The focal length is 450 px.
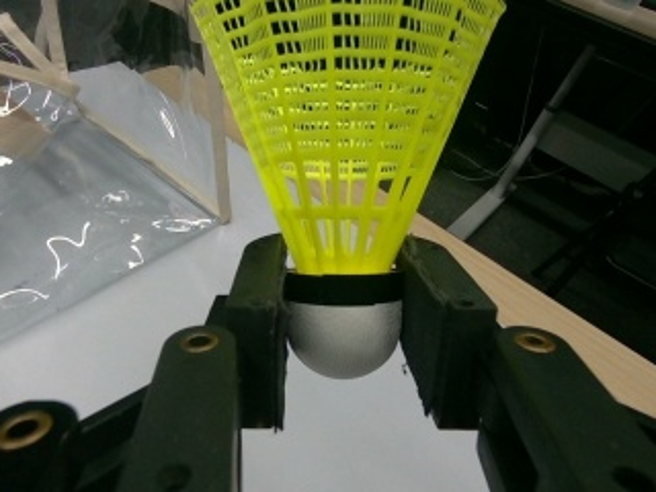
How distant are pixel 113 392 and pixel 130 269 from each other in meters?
0.096

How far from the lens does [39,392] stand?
0.247 metres

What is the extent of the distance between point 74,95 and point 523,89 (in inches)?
64.32

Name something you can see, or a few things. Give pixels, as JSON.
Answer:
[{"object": "yellow plastic shuttlecock", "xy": [345, 134]}]

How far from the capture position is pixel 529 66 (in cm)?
155.3

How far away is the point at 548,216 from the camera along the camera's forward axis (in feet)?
5.518

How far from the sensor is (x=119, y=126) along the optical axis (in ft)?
1.433

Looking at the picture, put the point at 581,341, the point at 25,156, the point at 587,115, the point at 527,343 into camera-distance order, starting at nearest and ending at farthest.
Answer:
the point at 527,343 < the point at 25,156 < the point at 581,341 < the point at 587,115

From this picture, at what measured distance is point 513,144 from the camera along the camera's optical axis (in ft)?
5.991

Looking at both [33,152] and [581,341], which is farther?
[581,341]

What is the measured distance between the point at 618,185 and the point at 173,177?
4.777ft

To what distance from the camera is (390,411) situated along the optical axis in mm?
294

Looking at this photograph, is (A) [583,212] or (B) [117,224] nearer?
(B) [117,224]

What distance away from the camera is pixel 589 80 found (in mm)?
1379

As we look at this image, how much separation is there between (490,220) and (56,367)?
1529mm

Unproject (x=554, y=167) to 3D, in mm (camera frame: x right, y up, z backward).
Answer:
(805, 282, -1624)

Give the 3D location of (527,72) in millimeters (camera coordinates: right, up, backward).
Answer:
(690, 601, -1572)

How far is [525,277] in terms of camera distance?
141.9 cm
